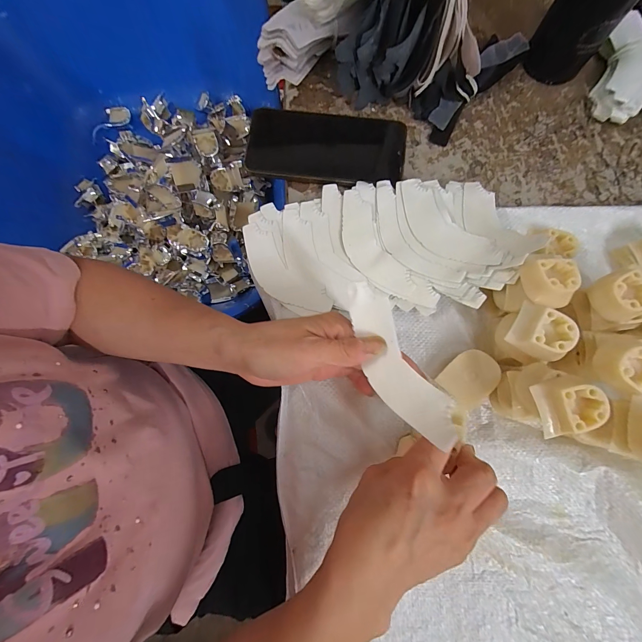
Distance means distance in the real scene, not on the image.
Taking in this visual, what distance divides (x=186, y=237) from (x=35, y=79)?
491 mm

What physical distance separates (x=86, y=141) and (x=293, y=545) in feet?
2.68

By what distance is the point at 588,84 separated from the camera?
34.2 centimetres

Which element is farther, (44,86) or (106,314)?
(44,86)

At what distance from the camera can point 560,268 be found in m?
0.25

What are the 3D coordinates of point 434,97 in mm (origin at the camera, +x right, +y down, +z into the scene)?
(120, -236, 326)

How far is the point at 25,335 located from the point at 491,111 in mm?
485

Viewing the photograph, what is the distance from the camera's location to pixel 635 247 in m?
0.29

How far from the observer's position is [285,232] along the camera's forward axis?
1.007 ft

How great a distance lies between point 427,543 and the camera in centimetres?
18.6

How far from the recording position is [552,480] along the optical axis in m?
0.26

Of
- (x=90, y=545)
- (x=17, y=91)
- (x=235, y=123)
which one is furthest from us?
(x=17, y=91)

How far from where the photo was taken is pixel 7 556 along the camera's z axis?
16.6cm

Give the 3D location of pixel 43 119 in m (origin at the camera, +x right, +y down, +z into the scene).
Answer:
(-0.537, -0.389, 0.595)

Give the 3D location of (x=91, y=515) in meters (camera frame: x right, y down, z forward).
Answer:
(-0.150, 0.127, 0.202)

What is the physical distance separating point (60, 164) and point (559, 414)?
3.071 feet

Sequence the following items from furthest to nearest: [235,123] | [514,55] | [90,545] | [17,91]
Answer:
[17,91] → [235,123] → [514,55] → [90,545]

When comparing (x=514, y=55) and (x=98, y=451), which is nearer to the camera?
(x=98, y=451)

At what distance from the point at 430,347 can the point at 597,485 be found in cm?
17.5

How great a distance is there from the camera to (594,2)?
0.29 metres

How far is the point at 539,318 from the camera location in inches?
9.37

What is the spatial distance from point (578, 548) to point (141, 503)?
360mm

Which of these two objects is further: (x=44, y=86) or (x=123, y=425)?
(x=44, y=86)
